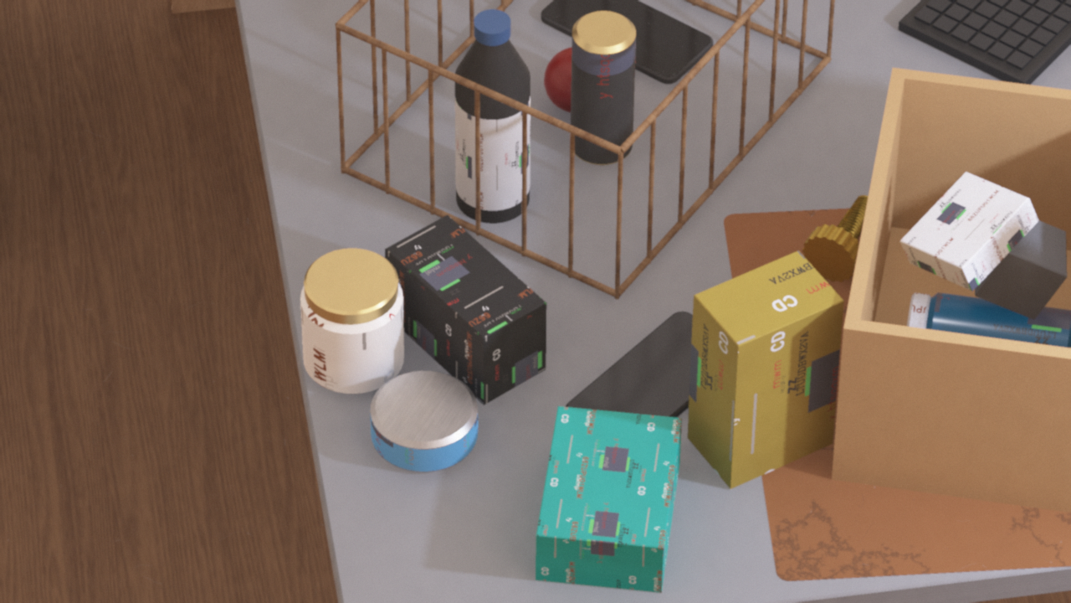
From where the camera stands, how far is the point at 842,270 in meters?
3.550

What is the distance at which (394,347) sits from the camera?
3.455 m

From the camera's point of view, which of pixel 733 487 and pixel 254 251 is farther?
pixel 254 251

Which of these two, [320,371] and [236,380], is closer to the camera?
[320,371]

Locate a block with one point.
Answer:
(1028, 272)

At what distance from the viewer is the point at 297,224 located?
142.14 inches

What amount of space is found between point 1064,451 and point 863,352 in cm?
18.0

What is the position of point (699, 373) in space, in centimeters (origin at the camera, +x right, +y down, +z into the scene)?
(12.7, 5.6, 337.1)

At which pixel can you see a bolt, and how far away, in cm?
[837, 244], 353.3 cm

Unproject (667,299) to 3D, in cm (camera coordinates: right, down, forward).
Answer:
(10.8, -0.2, 355.0)

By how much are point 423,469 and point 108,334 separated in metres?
1.264

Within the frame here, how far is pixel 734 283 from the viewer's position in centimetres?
333.3

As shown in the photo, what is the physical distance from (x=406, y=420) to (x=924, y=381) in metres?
0.411

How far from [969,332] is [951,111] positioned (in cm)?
19.1

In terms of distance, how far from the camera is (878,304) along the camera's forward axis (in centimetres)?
354.3

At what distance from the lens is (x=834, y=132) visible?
3.692 meters

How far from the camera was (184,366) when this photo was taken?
4579 millimetres

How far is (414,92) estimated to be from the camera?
3715 millimetres

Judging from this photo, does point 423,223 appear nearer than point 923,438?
No
